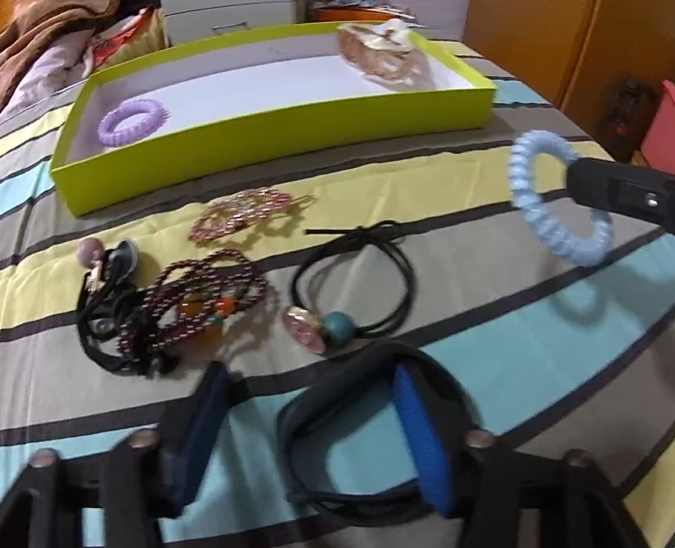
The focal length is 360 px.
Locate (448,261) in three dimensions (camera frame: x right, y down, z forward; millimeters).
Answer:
(50, -6, 158)

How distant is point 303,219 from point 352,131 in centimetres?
6.6

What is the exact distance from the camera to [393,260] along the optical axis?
6.13 inches

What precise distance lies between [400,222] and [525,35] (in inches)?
36.17

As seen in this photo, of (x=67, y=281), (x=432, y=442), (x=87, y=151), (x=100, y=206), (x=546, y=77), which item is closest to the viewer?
(x=432, y=442)

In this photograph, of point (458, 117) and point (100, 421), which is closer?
point (100, 421)

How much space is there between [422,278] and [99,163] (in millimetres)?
163

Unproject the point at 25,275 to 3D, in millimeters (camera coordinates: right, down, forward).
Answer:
(-165, 1, 137)

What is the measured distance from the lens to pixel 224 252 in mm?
148

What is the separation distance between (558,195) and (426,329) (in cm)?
13.8

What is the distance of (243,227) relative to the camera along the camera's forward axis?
161 mm

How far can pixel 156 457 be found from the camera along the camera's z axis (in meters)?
0.068

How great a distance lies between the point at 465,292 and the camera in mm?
149

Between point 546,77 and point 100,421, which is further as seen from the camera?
point 546,77

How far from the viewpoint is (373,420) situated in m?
0.116

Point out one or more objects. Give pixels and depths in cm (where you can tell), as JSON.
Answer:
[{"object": "pink bead bracelet", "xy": [245, 213]}, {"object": "black band", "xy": [374, 435]}, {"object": "black cord tie", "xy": [356, 283]}, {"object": "beige clip", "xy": [383, 52], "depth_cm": 22.4}, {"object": "purple spiral tie", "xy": [134, 122]}, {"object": "lime green tray", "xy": [257, 149], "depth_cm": 17.9}]

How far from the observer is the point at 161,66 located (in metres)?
0.235

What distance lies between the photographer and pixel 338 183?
0.183 meters
